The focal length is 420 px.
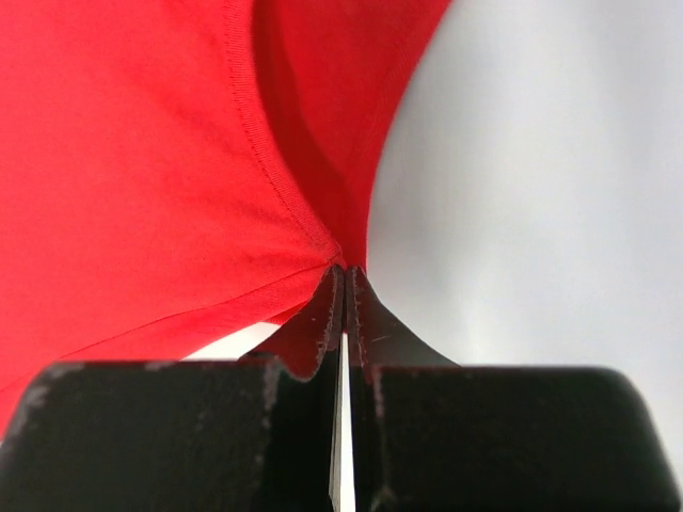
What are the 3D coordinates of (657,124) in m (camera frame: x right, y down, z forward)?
(0.106, -0.046, 0.140)

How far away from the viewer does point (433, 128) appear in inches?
6.35

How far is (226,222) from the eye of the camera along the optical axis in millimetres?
187

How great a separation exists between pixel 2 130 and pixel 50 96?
3.0 cm

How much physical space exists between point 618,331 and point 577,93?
96 mm

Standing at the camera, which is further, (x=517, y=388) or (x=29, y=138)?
(x=29, y=138)

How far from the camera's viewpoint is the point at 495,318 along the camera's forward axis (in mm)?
181

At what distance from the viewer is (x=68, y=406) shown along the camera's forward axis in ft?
0.105

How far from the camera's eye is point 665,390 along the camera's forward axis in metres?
0.172

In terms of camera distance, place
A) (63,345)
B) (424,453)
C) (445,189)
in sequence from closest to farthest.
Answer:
(424,453) → (445,189) → (63,345)

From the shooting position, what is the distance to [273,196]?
0.604ft

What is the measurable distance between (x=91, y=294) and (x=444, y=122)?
18.7cm

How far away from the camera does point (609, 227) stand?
0.511 ft

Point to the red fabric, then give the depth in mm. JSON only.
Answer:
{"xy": [139, 160], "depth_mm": 183}

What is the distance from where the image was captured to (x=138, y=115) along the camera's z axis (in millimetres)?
178

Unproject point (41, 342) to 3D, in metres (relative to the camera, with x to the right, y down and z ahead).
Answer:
(-0.164, 0.046, 0.220)

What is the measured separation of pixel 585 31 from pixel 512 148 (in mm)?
43

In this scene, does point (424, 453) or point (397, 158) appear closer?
point (424, 453)
